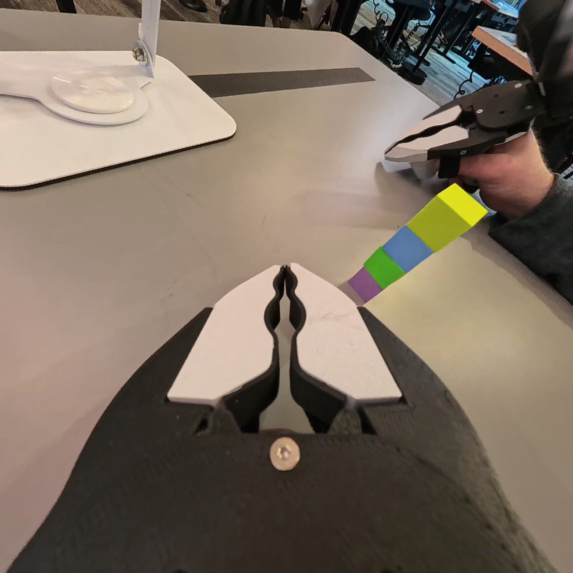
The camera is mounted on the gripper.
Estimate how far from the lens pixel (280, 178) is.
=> 25.8 cm.
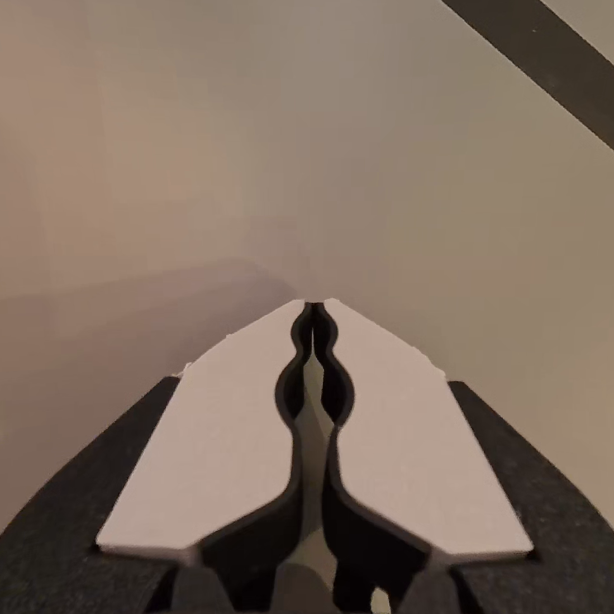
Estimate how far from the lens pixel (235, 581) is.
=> 6.8 cm.
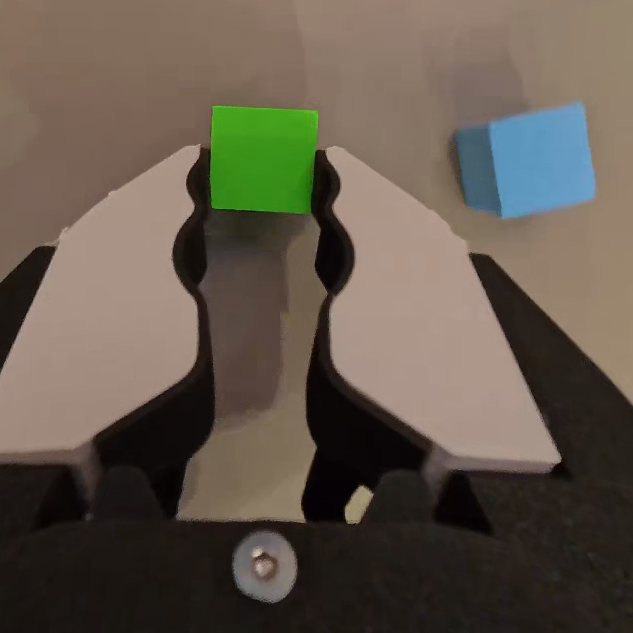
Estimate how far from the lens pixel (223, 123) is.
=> 11.9 cm.
